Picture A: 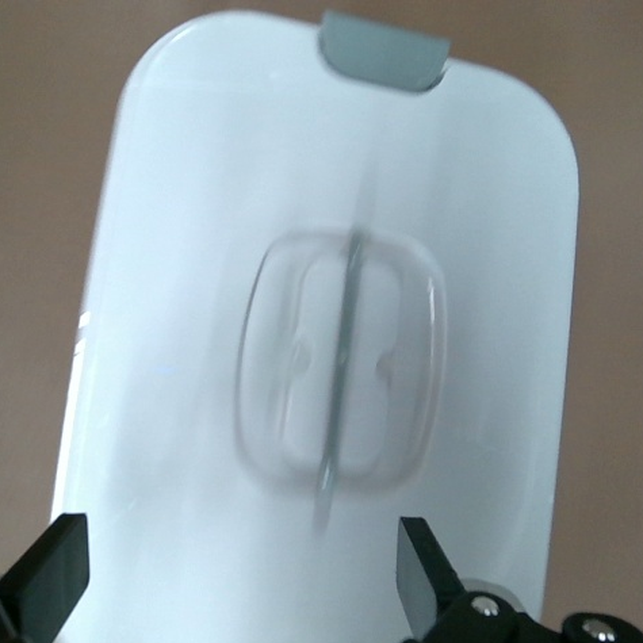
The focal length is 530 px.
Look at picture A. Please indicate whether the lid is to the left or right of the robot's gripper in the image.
Left.
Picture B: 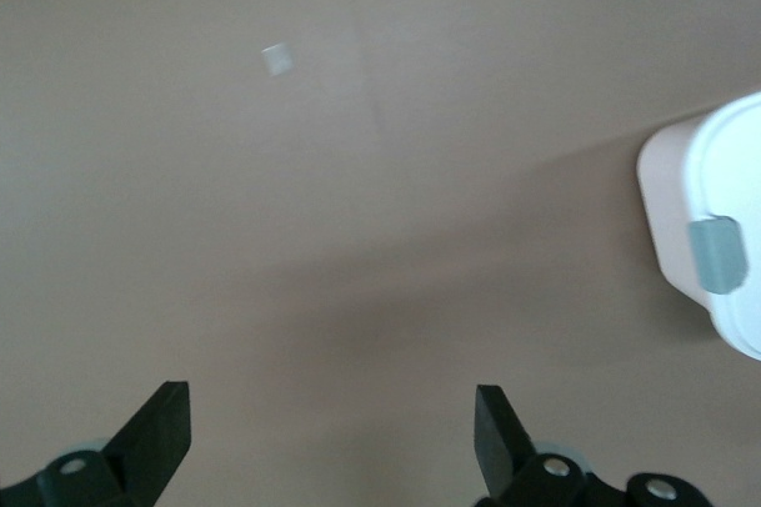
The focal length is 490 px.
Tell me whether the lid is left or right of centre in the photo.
Right.
